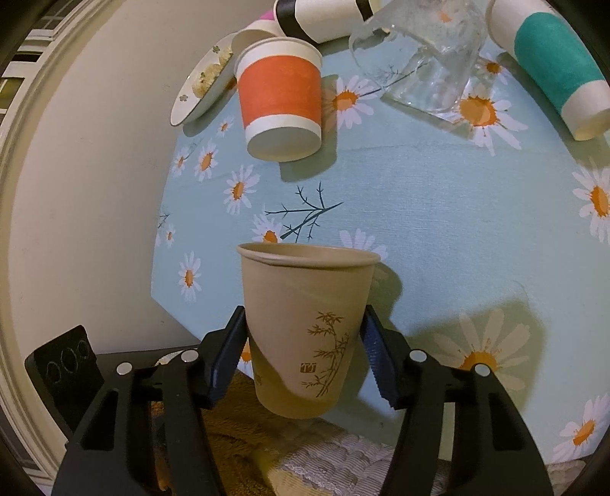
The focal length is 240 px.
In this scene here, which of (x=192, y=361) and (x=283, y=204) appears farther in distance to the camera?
(x=283, y=204)

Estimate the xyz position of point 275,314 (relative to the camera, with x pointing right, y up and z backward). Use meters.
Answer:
(-0.010, -0.024, -0.088)

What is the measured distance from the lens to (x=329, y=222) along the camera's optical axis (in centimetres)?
16.0

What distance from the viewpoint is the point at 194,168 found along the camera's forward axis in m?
0.303

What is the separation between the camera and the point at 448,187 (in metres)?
0.112

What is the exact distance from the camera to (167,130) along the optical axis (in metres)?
0.563

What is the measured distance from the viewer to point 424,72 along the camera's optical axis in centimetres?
11.7

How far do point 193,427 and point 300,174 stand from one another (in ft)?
0.577

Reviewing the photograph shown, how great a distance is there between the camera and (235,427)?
0.266 m

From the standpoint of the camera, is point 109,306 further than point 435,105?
Yes

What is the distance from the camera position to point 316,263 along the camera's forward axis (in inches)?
3.14

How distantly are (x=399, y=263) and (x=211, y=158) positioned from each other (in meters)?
0.264

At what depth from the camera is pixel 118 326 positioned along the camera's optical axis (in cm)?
50.3

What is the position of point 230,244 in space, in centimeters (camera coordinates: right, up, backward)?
(-7.1, 0.9, -22.5)

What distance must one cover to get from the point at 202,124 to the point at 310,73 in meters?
0.260

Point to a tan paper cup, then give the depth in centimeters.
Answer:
(305,327), 8.7 centimeters

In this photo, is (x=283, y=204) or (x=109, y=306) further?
(x=109, y=306)

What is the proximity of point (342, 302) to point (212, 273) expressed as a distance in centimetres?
19.1
